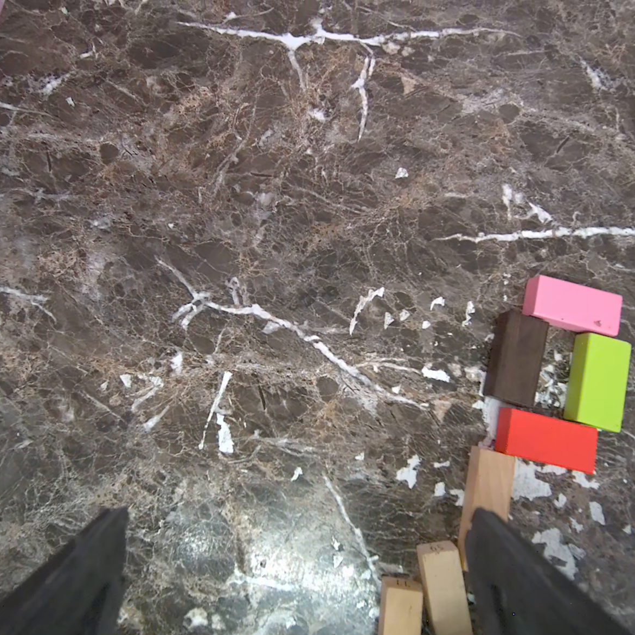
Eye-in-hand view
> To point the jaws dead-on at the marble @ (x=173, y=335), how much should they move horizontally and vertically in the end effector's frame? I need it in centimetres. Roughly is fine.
9 left, then 4 down
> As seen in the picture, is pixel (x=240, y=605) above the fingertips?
nope
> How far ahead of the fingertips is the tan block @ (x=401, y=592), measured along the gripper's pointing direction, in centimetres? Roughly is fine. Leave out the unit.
8
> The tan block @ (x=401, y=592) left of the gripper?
nope
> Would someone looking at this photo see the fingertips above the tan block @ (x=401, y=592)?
yep
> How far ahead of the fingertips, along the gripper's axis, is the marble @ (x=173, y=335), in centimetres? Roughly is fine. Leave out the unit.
18
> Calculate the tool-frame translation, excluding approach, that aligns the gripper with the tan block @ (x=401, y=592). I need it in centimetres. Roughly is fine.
7 right, then 17 down
